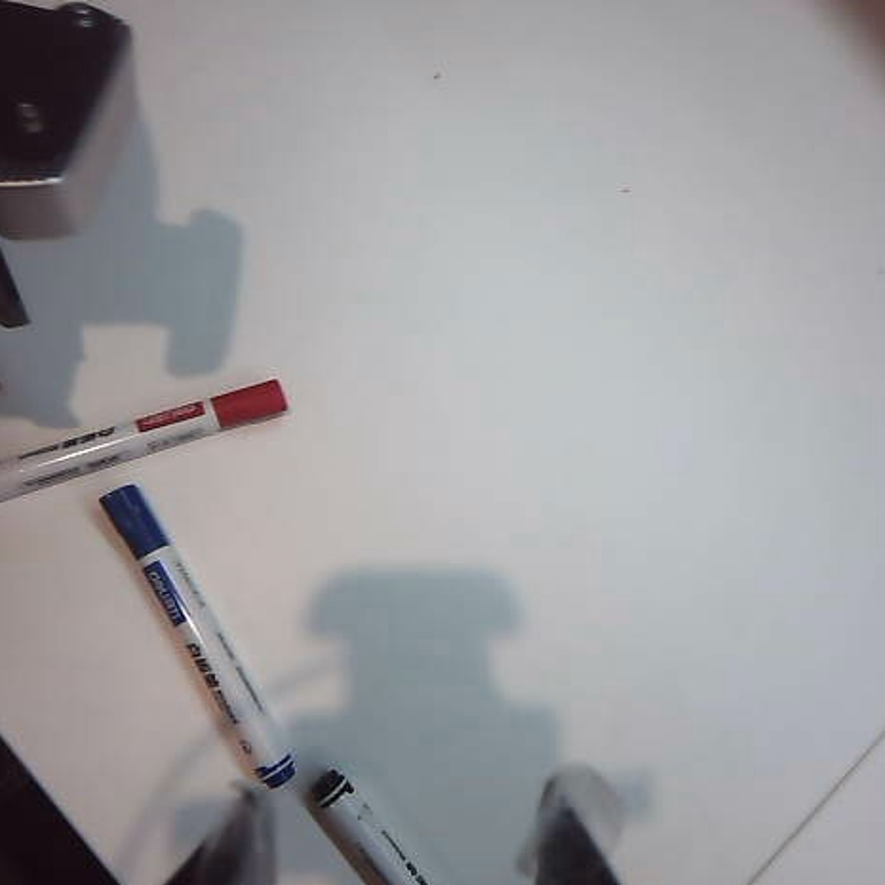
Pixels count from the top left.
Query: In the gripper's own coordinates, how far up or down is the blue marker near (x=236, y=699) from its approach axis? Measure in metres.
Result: down 0.198 metres
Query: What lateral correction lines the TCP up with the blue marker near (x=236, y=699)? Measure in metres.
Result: left 0.102 metres
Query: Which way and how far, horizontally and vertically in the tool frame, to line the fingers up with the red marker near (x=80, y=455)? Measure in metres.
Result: left 0.171 metres and down 0.113 metres
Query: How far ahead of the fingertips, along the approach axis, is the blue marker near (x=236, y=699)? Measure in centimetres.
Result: 19.4 centimetres
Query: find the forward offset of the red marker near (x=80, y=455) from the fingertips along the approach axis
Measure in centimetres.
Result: 25.0 centimetres
